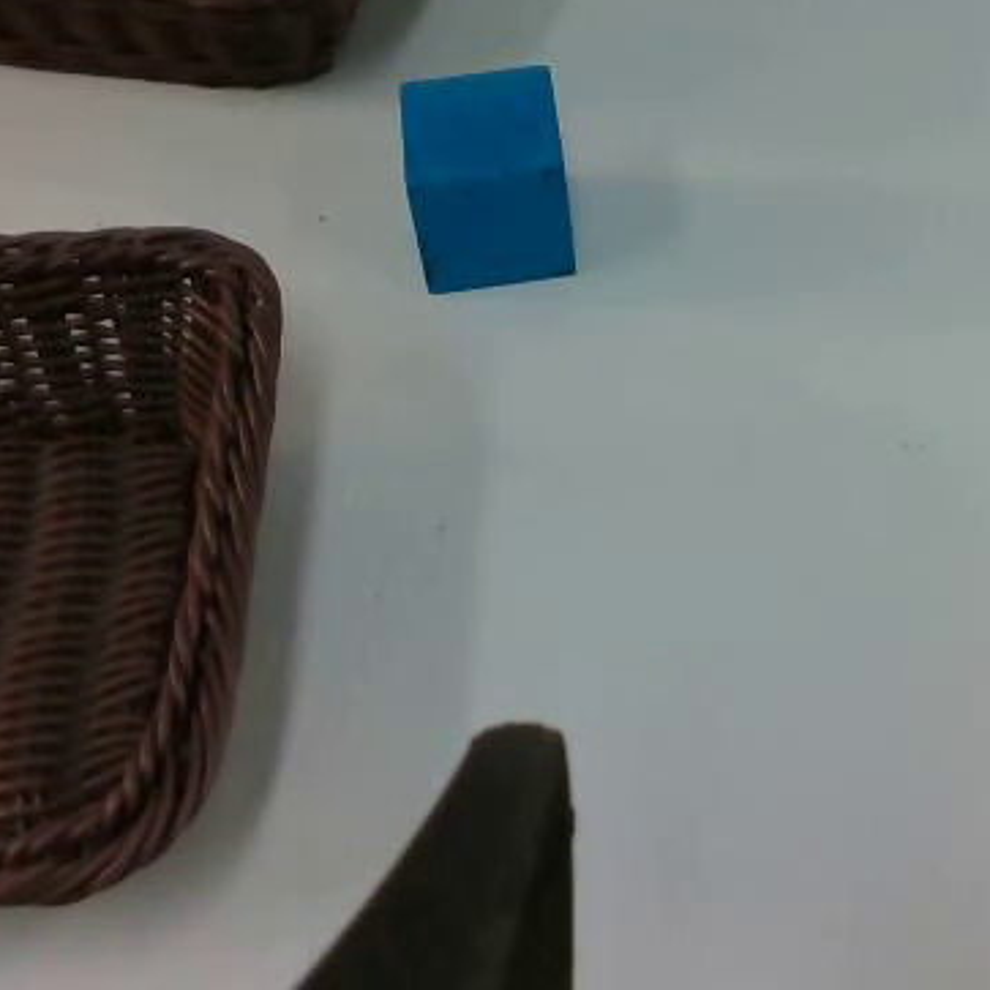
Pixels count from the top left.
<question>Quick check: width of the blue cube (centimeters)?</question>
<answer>4.8 centimeters.</answer>
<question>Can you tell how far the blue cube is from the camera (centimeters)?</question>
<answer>50.1 centimeters.</answer>
